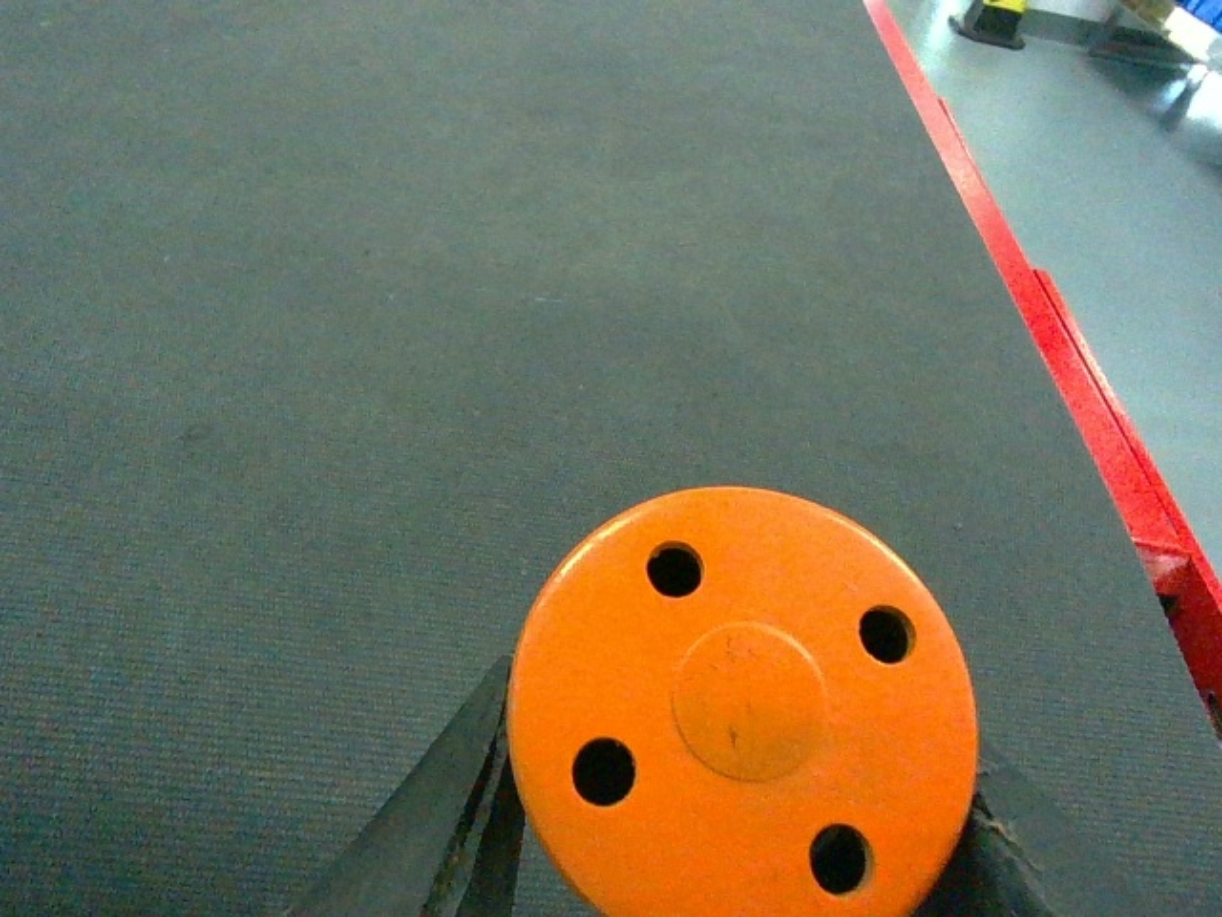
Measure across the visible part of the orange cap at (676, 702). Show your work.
Physical span ≈ 4.5 cm
Edge pixels: (508, 702), (972, 702)
Span in the image = 972 - 508 = 464 px
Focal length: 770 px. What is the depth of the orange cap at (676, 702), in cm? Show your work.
Depth = focal length × physical span / span in the image = 770 × 4.5 / 464 = 7.5 cm
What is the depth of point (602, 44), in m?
0.614
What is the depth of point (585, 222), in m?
0.425
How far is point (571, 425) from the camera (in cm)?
31.5
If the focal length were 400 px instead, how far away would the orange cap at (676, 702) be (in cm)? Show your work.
Depth = focal length × physical span / span in the image = 400 × 4.5 / 464 = 3.9 cm
